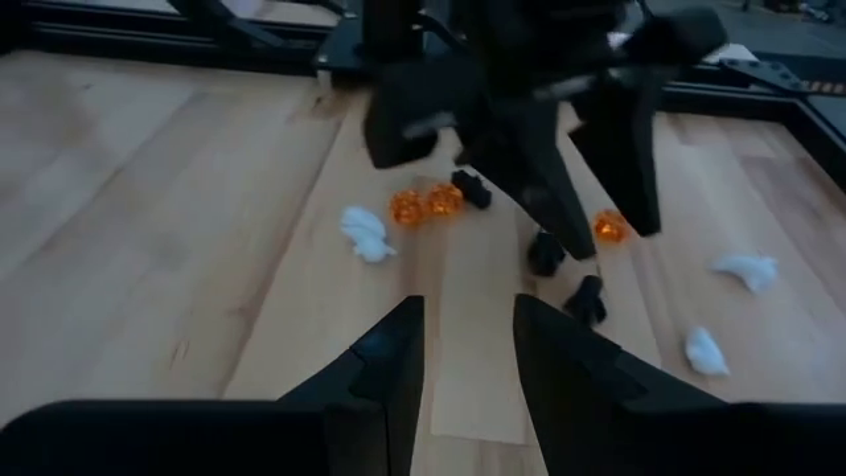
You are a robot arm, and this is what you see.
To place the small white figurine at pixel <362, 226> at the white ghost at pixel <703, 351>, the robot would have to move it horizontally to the right in the image.
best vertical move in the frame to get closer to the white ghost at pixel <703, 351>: down
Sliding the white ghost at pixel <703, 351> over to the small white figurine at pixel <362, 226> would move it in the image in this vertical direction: up.
